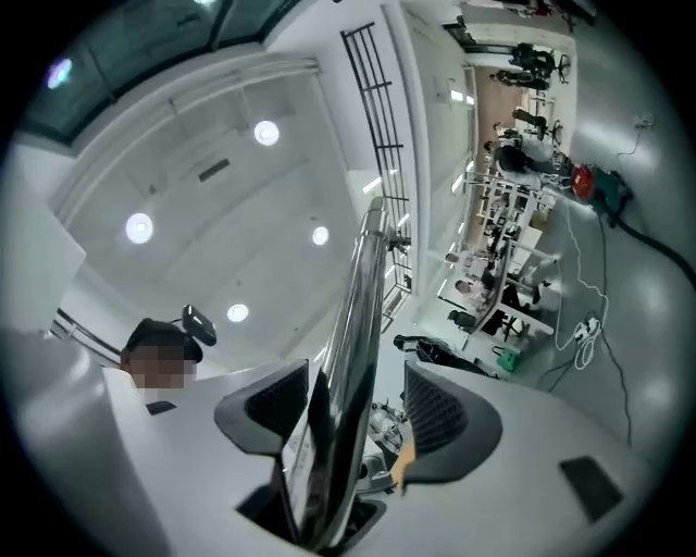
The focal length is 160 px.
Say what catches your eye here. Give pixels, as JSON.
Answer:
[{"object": "tube", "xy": [365, 293]}]

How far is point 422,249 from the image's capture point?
4575mm

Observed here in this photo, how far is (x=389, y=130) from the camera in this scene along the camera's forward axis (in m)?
2.719

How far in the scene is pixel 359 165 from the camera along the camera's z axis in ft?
13.254

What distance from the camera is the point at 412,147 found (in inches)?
100.78

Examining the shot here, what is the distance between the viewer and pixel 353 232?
6.305m

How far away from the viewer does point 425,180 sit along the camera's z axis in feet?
9.866

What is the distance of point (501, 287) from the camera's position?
1.499 meters
